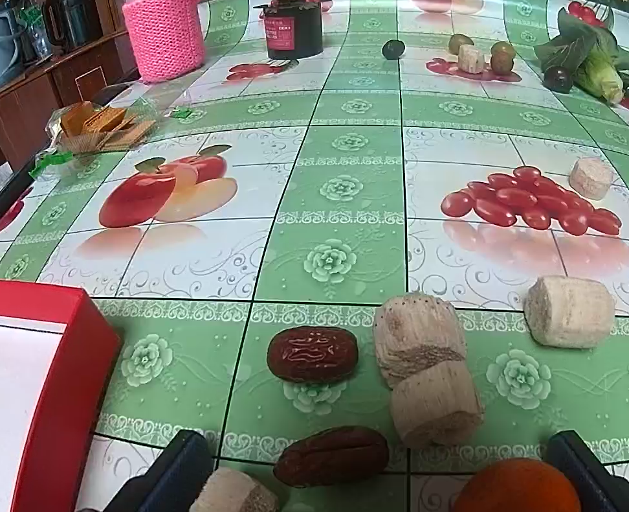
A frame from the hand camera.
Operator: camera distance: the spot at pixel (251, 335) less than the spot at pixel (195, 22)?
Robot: Yes.
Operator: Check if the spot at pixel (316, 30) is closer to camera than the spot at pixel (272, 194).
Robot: No.
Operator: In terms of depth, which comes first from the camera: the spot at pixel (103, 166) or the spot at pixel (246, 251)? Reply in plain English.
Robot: The nearer to the camera, of the spot at pixel (103, 166) and the spot at pixel (246, 251), is the spot at pixel (246, 251).
